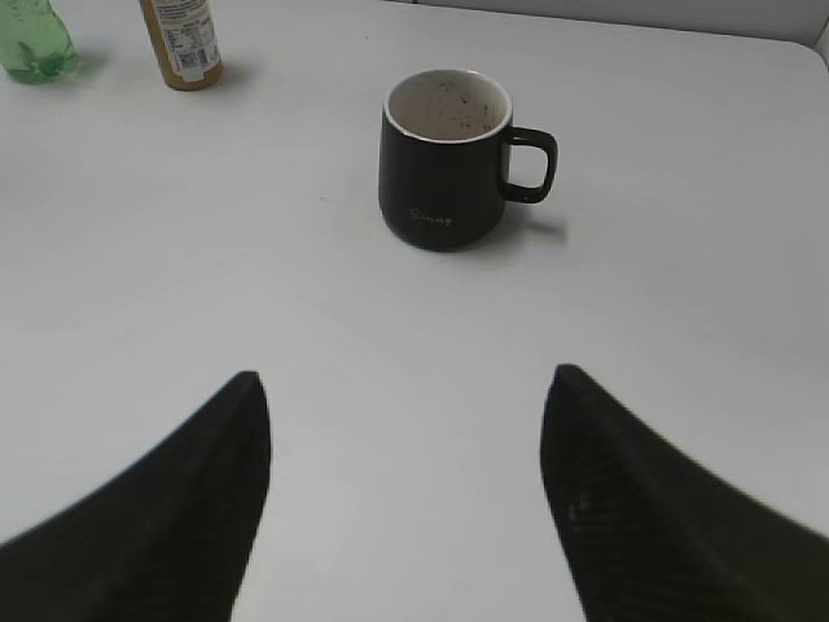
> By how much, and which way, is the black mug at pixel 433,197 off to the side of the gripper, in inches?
About 0.7 in right.
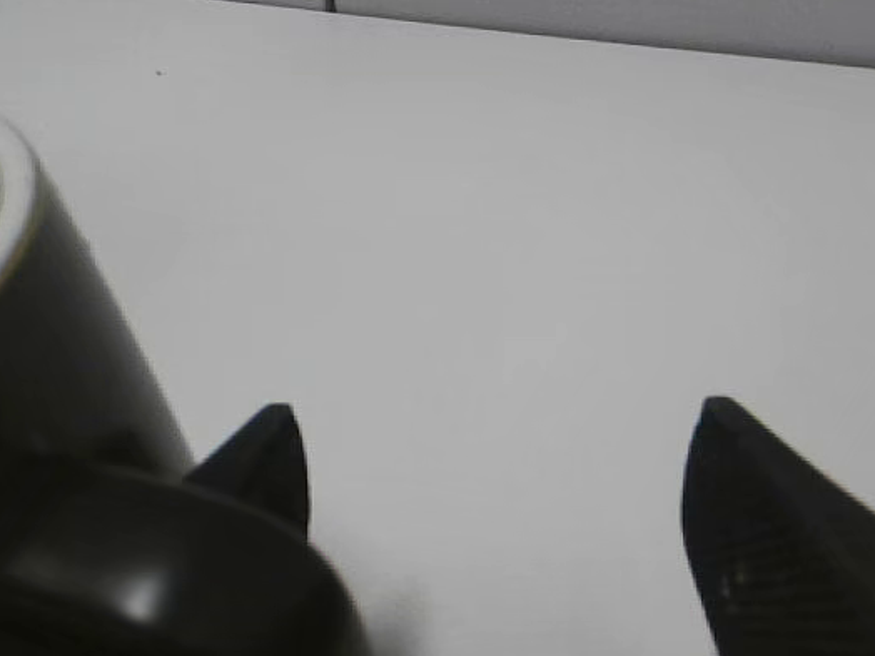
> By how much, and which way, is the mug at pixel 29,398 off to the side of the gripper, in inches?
About 1.6 in left.
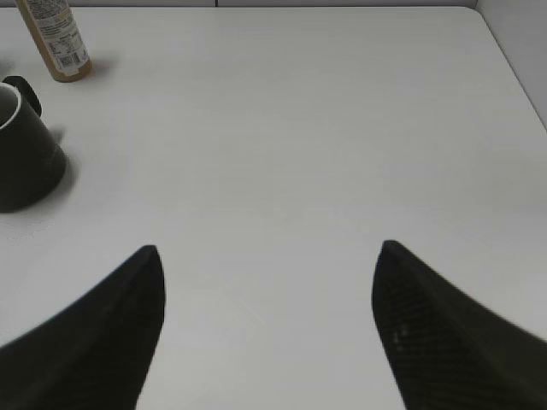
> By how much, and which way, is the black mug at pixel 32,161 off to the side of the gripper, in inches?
About 8.2 in left.
